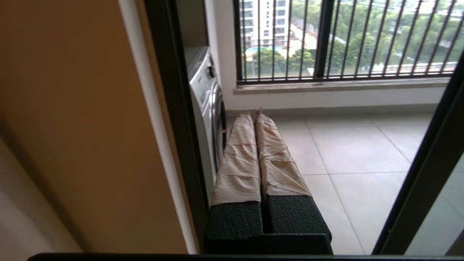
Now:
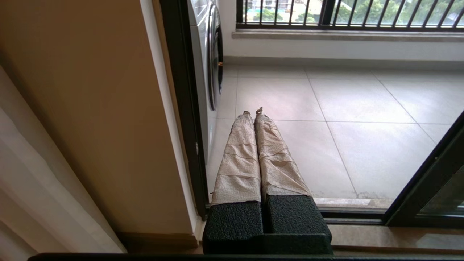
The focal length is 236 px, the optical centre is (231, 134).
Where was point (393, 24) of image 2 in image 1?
[383, 74]
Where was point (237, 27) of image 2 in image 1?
[238, 83]
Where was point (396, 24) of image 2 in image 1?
[386, 74]
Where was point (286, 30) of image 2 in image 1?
[284, 84]
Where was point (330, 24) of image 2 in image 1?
[323, 77]
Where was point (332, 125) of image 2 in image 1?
[335, 178]
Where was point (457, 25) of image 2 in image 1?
[443, 71]
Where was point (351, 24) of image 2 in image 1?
[344, 75]
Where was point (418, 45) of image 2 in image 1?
[409, 91]
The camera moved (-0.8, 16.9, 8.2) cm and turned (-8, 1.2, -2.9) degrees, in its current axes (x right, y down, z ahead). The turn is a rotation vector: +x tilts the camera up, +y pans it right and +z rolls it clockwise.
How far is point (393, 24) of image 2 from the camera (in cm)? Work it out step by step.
Match in image 1: (383, 74)
Lens distortion: small
Corrected for the turn = (383, 74) rotated by (8, -1.2, 2.9) degrees = (386, 47)
Disparity in y = 47 - 24 = 23 px
Pixels from centre = 47 - 134 = -87 px
Depth = (focal length * move down - pixels from centre * move ahead) / disparity = (236 * 16.9 - (-87) * 8.2) / 23 = (3988.4 - (-713.4)) / 23 = 4701.8 / 23 = 204.4 cm
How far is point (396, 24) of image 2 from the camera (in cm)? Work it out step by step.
Match in image 1: (386, 74)
Lens distortion: small
Corrected for the turn = (386, 74) rotated by (8, -1.2, 2.9) degrees = (389, 47)
Disparity in y = 47 - 24 = 23 px
Pixels from centre = 47 - 134 = -87 px
Depth = (focal length * move down - pixels from centre * move ahead) / disparity = (236 * 16.9 - (-87) * 8.2) / 23 = (3988.4 - (-713.4)) / 23 = 4701.8 / 23 = 204.4 cm
